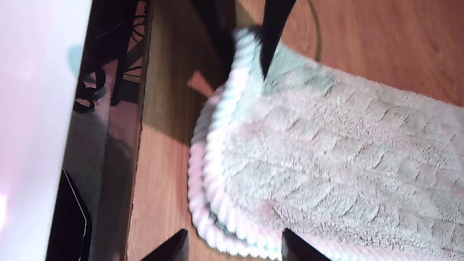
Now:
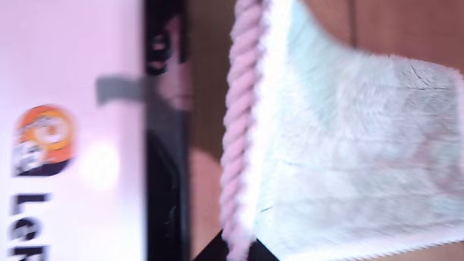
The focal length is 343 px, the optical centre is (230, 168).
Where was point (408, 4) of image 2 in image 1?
[366, 24]
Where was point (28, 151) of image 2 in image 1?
out of view
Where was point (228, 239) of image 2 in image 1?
moved
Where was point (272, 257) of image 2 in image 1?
on the gripper
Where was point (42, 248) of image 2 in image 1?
out of view
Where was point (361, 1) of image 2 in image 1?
[326, 9]
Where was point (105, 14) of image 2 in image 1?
out of view
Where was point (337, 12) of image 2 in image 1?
[305, 12]
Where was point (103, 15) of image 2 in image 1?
out of view
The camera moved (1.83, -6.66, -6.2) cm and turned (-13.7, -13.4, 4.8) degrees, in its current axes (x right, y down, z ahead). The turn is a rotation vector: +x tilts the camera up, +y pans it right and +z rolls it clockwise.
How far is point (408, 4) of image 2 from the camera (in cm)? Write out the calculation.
Same point in image 1: (366, 24)
Lens distortion: small
With the camera's turn undone = (366, 24) rotated by (13.7, 13.4, -4.8) degrees = (483, -137)
Shift in y = -137 - 4 = -141 px
Pixels from centre = -137 - 168 = -305 px
Depth = (focal length * move down - pixels from centre * move ahead) / shift = (343 * (-6.66) - (-305) * (-6.2)) / (-141) = (-2284.38 - 1891) / (-141) = -4175.38 / (-141) = 29.6 cm
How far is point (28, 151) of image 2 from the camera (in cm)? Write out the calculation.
Same point in image 1: out of view, so can't triangulate
Estimated depth ~ 22.2 cm
